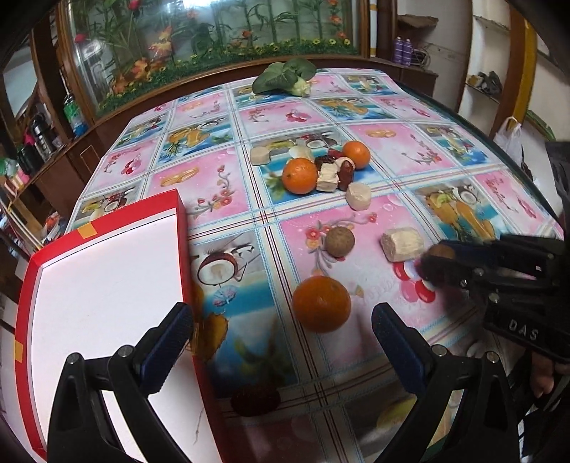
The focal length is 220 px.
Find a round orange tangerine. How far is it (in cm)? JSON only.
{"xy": [322, 303], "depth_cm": 11.3}
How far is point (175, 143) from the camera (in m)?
0.31
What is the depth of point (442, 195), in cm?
19.4
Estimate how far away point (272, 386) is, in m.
0.11
